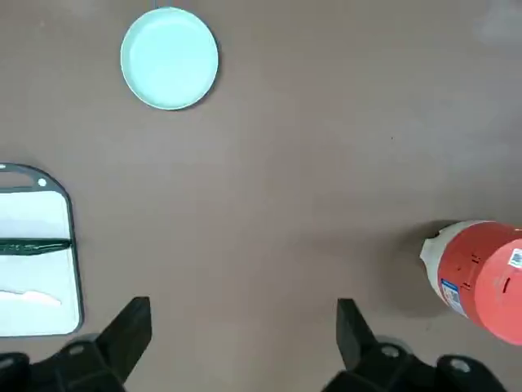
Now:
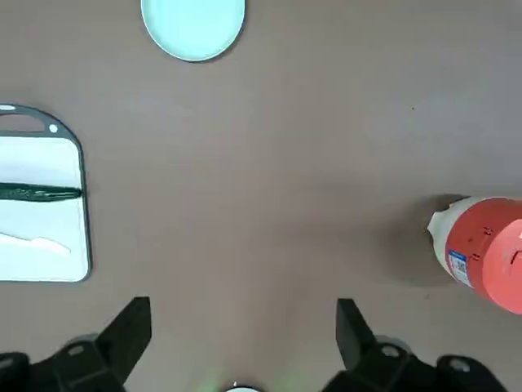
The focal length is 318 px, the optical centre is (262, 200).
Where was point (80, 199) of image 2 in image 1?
[69, 249]
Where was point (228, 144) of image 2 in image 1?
[212, 186]
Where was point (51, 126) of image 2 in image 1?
[40, 181]
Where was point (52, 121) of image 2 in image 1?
[41, 175]
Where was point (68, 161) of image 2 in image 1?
[57, 212]
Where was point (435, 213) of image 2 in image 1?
[426, 240]
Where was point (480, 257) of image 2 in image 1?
[471, 286]
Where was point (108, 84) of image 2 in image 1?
[93, 137]
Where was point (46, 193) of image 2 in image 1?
[36, 247]
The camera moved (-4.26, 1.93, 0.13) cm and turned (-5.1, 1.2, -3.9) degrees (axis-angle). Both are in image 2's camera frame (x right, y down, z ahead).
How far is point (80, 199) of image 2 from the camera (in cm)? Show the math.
Same point in image 1: (69, 249)
Lens distortion: small
With the camera's turn undone = (69, 249) rotated by (5.1, -1.2, 3.9) degrees = (59, 207)
Parallax in x = 59 - 80 = -21 px
Pixels from centre = 59 - 262 = -203 px
Depth = (focal length * move right - pixels from centre * move ahead) / parallax = (318 * (-4.26) - (-203) * 0.13) / (-21) = (-1354.68 - (-26.39)) / (-21) = -1328.29 / (-21) = 63.3 cm
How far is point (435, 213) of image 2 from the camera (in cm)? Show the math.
Same point in image 1: (426, 240)
Lens distortion: small
With the camera's turn undone = (426, 240) rotated by (5.1, -1.2, 3.9) degrees = (414, 222)
Parallax in x = 414 - 435 = -21 px
Pixels from centre = 414 - 262 = 152 px
Depth = (focal length * move right - pixels from centre * move ahead) / parallax = (318 * (-4.26) - 152 * 0.13) / (-21) = (-1354.68 - 19.76) / (-21) = -1374.44 / (-21) = 65.4 cm
